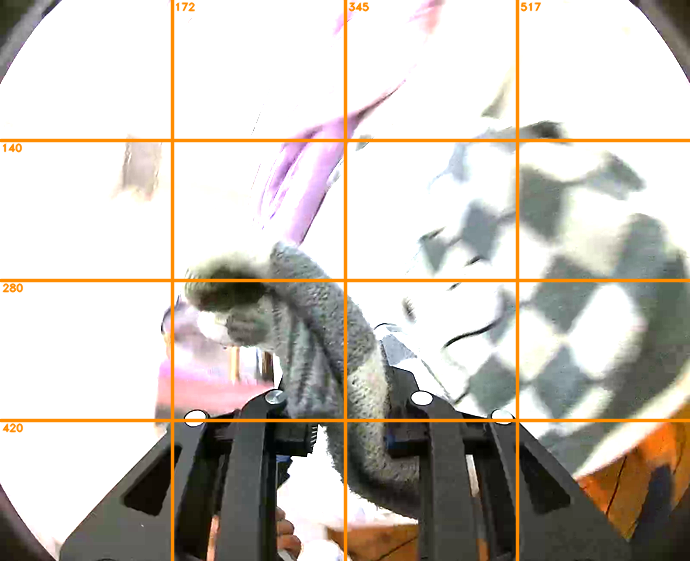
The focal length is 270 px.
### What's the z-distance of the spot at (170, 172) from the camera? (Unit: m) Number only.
2.5

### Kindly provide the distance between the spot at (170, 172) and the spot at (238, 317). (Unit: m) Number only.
3.4

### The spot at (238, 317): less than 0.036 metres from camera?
no

